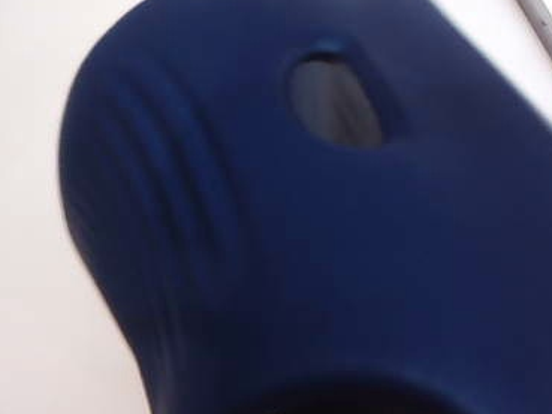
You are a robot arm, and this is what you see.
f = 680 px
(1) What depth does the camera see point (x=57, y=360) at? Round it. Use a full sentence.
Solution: The distance from the camera to point (x=57, y=360) comes out to 32 cm.
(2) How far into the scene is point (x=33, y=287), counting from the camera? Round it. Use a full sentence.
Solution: In camera coordinates, point (x=33, y=287) has a depth of 34 cm.
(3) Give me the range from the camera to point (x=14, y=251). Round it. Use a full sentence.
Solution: The camera is separated from point (x=14, y=251) by 35 cm.
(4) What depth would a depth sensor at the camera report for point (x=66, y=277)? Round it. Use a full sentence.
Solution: The camera depth at point (x=66, y=277) is 33 cm.
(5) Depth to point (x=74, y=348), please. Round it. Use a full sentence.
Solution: The distance from the camera to point (x=74, y=348) is 32 cm.
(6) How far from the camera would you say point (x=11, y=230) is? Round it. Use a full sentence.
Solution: The camera sees point (x=11, y=230) at a depth of 35 cm.
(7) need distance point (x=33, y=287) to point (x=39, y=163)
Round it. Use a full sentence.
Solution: The distance separating point (x=33, y=287) and point (x=39, y=163) is roughly 6 cm.
